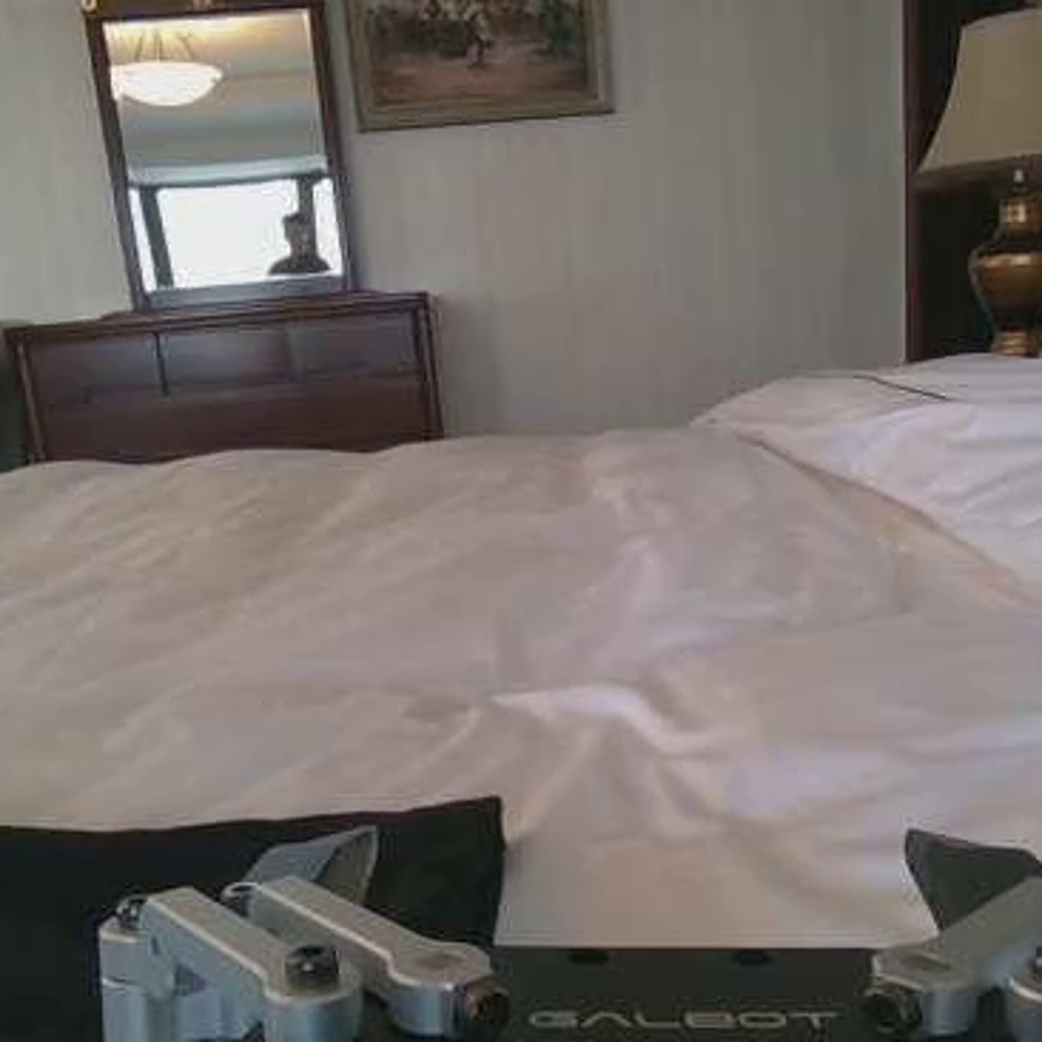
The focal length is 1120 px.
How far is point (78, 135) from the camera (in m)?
3.38
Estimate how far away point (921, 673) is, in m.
0.54
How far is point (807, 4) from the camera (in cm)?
348.8
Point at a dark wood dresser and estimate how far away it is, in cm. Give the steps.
Location: (308, 371)
Endpoints: (26, 400), (435, 364)
Size in pixels = √((435 - 26)² + (400 - 364)²) = 411 px
Real size ≈ 114.9 cm
Distance = focal length × real size / size in pixels = 1120 × 114.9 / 411 = 313.1 cm
